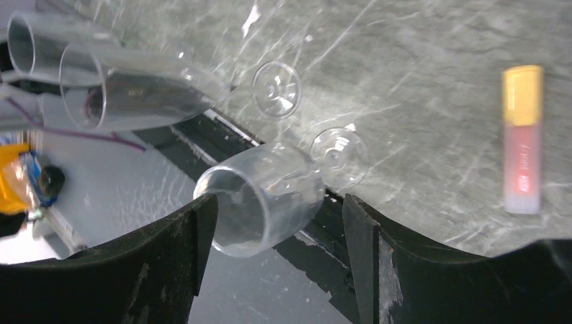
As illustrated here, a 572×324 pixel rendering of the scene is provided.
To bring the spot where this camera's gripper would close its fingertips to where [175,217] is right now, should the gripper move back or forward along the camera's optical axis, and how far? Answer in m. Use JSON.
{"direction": "back", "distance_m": 0.046}

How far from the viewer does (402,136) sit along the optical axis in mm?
285

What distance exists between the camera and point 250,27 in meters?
0.348

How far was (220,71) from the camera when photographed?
15.18 inches

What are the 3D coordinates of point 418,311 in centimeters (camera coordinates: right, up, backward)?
(2.7, -3.2, -6.2)

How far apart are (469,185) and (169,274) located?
0.266 m

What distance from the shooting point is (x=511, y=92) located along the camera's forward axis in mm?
224

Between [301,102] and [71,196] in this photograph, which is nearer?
[301,102]

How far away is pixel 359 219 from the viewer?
0.345 feet

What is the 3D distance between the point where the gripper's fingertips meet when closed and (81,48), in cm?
14.7

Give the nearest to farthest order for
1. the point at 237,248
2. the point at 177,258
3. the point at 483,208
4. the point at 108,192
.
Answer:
the point at 177,258, the point at 237,248, the point at 483,208, the point at 108,192

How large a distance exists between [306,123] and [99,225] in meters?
0.573

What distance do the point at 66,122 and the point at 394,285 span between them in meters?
0.770

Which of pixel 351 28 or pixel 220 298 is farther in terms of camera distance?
pixel 220 298

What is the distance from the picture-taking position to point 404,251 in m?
0.070

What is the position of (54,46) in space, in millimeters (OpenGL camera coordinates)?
(-233, 113, -286)

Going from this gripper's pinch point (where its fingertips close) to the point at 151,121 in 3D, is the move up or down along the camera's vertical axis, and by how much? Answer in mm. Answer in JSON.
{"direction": "up", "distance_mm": 46}

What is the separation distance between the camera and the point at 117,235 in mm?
611

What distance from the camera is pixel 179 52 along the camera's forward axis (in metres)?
0.418

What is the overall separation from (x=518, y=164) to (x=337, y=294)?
0.238m

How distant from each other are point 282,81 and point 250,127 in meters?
0.075

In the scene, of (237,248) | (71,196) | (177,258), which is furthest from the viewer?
(71,196)

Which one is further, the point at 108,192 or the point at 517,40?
the point at 108,192

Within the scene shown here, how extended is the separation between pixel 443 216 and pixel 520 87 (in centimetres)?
12.8

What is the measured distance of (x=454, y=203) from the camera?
10.76 inches

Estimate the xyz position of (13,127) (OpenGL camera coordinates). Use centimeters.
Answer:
(-62.9, 7.6, -65.6)

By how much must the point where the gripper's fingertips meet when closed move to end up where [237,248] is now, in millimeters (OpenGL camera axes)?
(-27, -35, -29)
